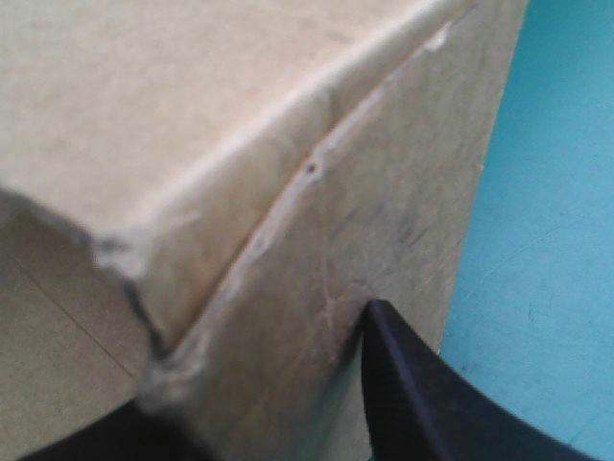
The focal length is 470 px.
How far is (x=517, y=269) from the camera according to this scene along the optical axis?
9.28 inches

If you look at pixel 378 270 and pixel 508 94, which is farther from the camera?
pixel 508 94

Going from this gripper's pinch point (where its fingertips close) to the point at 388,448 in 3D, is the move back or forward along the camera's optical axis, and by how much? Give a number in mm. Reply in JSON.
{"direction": "back", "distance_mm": 30}

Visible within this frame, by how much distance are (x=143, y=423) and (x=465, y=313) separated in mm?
194

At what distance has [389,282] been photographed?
115 mm

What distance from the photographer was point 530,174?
257 millimetres

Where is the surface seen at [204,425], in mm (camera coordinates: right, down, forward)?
(-14, 30, 67)

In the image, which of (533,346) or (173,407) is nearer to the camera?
(173,407)

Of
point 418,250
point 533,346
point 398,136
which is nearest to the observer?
point 398,136

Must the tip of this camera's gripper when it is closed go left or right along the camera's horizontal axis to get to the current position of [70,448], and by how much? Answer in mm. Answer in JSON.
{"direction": "left", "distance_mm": 31}

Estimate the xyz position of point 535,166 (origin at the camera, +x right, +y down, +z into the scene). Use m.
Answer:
(0.124, -0.023, 0.259)

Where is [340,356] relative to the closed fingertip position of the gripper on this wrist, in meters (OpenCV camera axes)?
(0.006, 0.001, -0.017)

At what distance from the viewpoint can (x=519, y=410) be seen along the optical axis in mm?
207

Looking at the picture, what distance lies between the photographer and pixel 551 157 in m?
0.26

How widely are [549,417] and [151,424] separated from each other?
0.19m

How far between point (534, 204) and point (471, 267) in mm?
48

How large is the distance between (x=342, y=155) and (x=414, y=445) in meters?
0.04

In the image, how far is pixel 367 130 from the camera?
78 mm

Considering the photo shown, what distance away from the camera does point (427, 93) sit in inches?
3.75

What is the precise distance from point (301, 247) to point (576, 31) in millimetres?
298

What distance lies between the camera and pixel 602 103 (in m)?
0.27

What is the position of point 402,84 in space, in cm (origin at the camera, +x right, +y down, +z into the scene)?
(1.7, -2.2, 8.5)

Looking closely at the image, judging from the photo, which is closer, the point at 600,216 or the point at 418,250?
the point at 418,250

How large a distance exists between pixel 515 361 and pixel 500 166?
0.10 metres

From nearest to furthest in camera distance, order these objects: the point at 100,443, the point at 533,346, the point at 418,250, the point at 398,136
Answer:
the point at 100,443 < the point at 398,136 < the point at 418,250 < the point at 533,346

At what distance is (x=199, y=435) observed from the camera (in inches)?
2.54

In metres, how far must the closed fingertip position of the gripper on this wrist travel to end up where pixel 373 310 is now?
0.02
